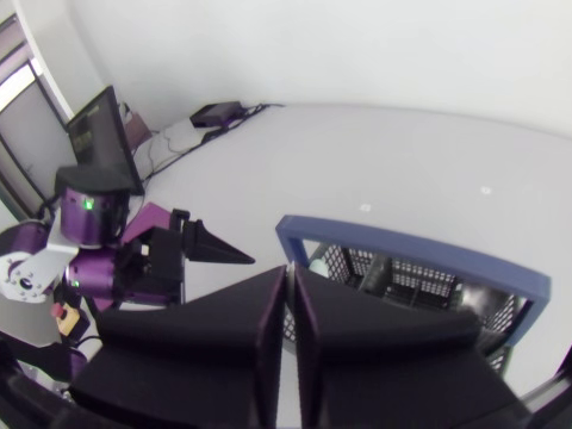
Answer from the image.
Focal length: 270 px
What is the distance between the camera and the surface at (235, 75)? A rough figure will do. 95 centimeters
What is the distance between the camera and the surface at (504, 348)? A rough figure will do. 15 centimeters
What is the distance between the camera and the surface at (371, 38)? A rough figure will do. 56 centimeters
